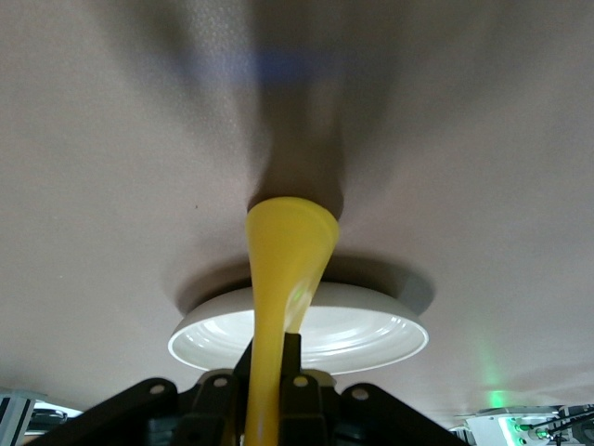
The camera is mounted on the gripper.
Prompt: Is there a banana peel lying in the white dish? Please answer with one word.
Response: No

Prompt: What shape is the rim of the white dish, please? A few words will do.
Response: Round, like a circle

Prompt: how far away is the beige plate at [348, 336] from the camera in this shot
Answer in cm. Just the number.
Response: 33

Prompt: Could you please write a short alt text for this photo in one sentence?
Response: A black gripper holds a smooth yellow object above a pale surface, with a white dish nearby.

